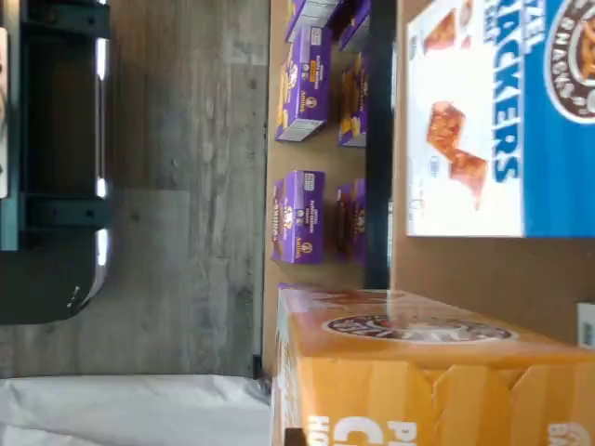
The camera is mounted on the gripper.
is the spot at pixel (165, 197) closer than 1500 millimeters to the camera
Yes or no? Yes.
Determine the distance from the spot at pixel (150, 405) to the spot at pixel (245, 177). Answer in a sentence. The direct distance between the spot at pixel (150, 405) and the spot at pixel (245, 177) works out to 447 millimeters.
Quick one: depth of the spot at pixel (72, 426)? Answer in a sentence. From where the picture was taken, the spot at pixel (72, 426) is about 975 millimeters away.
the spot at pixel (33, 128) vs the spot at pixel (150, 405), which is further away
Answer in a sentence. Comparing how far the spot at pixel (33, 128) and the spot at pixel (150, 405) are from the camera, the farther is the spot at pixel (150, 405).
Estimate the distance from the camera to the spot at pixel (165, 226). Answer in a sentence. The camera is separated from the spot at pixel (165, 226) by 1043 millimeters.
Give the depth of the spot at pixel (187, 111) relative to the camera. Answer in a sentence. As far as I can tell, the spot at pixel (187, 111) is 1056 millimeters from the camera.
